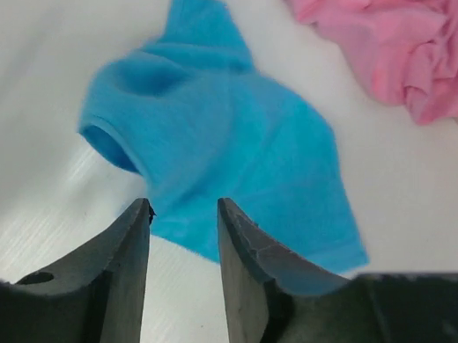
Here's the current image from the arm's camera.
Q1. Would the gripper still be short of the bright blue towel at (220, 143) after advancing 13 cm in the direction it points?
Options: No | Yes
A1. Yes

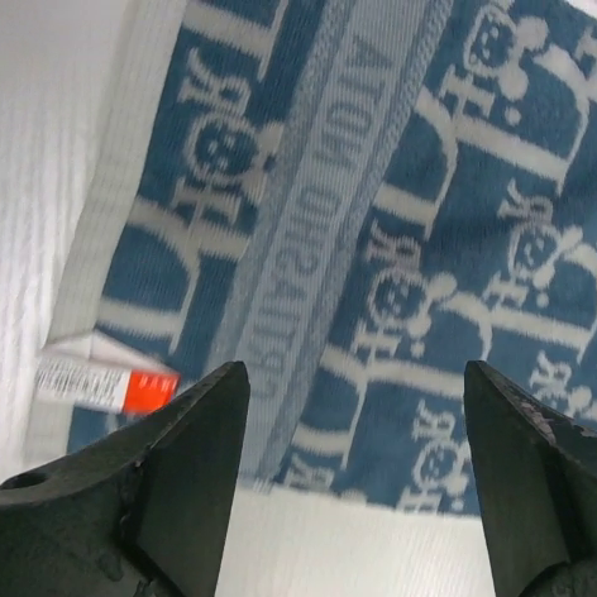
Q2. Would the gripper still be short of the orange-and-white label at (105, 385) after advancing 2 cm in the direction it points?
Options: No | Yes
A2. Yes

